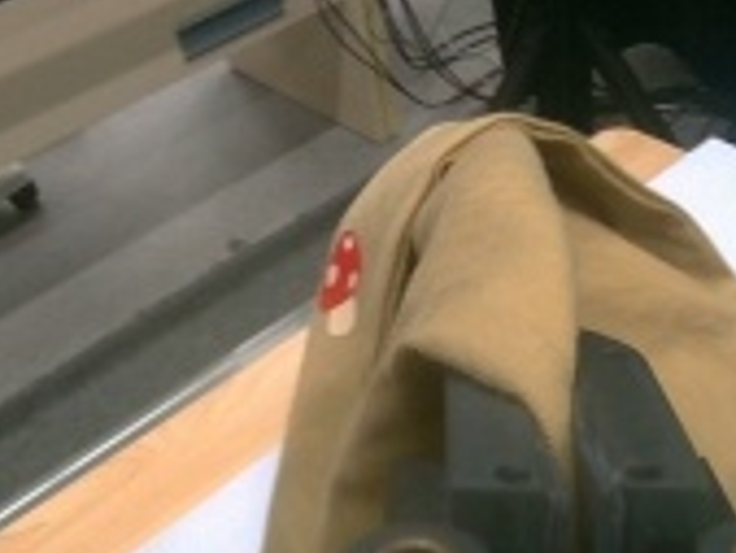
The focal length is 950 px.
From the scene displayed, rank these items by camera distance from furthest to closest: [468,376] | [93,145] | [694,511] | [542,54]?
[93,145], [542,54], [468,376], [694,511]

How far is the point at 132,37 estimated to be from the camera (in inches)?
62.29

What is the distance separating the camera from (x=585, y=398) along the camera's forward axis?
0.317 feet

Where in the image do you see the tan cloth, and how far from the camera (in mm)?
[503, 267], 113 mm

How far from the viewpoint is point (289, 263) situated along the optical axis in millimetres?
1762

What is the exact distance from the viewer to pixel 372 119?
2015 millimetres

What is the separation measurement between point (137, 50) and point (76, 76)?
0.364 ft

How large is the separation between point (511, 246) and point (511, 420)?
0.03m

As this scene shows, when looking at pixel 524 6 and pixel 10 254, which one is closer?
pixel 524 6

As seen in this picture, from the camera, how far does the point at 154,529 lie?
1.937 feet

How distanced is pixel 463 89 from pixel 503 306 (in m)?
2.03

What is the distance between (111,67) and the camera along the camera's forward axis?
157.9cm

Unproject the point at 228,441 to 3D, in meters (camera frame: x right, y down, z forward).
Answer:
(-0.092, 0.112, 0.637)

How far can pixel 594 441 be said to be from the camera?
0.09 meters

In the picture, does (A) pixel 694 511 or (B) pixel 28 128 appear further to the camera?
(B) pixel 28 128

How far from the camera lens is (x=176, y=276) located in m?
1.79

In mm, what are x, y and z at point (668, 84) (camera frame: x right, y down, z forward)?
(595, -376, 1859)

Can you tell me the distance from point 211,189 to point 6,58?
592 mm
